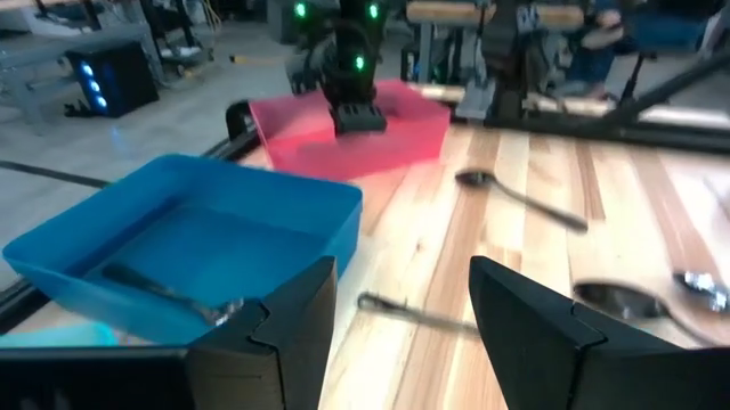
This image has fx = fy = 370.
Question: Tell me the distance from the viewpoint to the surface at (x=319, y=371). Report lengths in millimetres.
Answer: 86 millimetres.

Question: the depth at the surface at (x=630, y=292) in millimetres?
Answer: 312 millimetres.

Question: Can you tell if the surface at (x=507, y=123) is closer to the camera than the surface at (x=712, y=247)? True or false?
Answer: False.

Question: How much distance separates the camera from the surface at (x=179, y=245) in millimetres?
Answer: 395 millimetres.

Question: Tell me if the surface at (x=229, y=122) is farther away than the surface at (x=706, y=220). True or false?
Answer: True.

